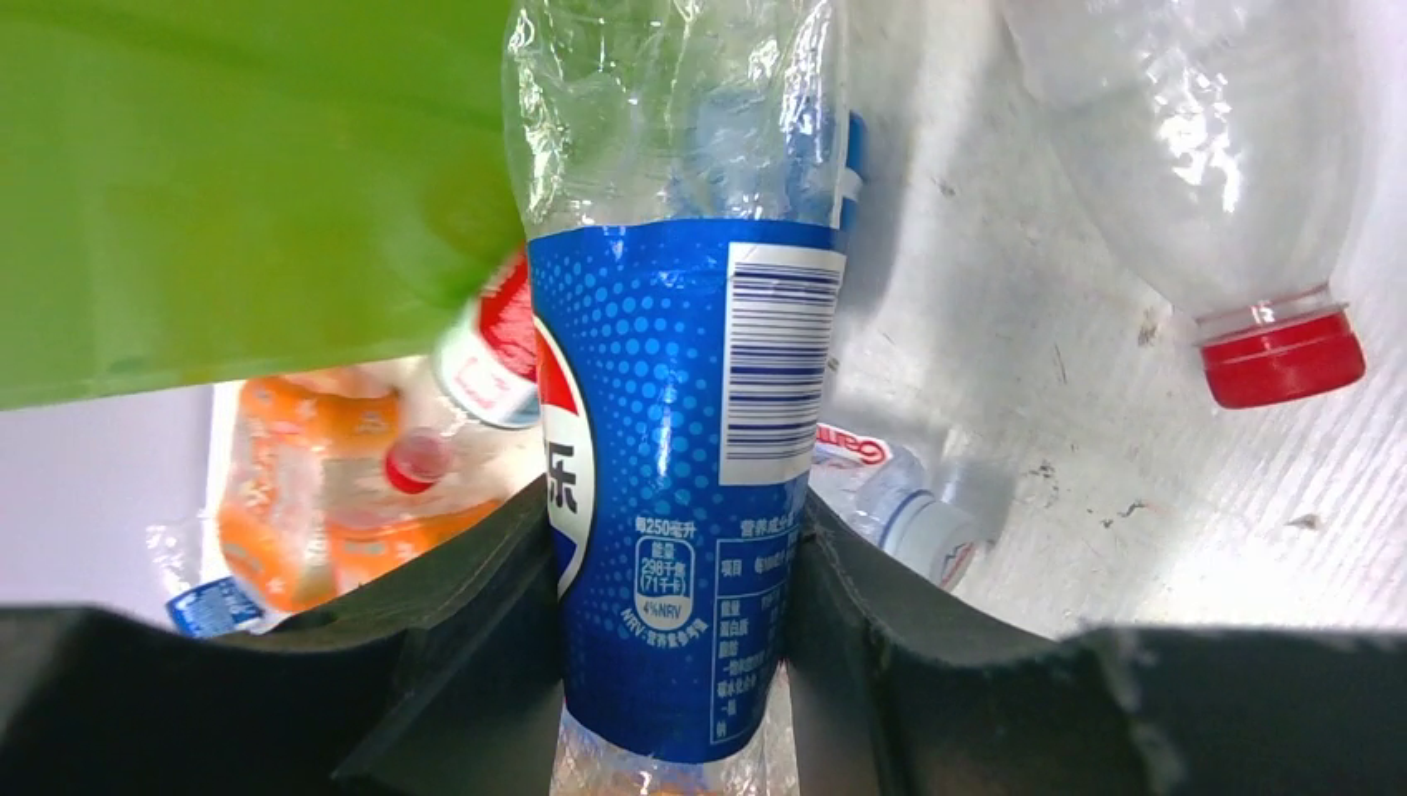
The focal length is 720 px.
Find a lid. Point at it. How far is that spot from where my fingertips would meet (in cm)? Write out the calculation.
Where the fingertips would meet: pixel (674, 488), depth ≈ 14.9 cm
Lid: pixel (1296, 360), depth ≈ 17.6 cm
Ahead = object depth − fingertip depth = 17.6 − 14.9 = 2.7 cm
Right of the fingertips ≈ 15.3 cm
Down from the fingertips ≈ -2.8 cm
Total distance = √(ahead² + right² + down²) = √(2.7² + 15.3² + (-2.8)²) = 15.8 cm
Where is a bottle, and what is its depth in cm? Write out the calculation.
Location: (676, 111)
Opposite edges: (541, 396), (820, 396)
Span in pixels = 820 − 541 = 279 px
Actual span ≈ 3.9 cm
Distance from the camera = focal length × actual span ÷ span in pixels = 720 × 3.9 ÷ 279 = 10.1 cm
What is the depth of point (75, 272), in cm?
20.2
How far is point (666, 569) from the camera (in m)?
0.09
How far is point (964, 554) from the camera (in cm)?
23.8
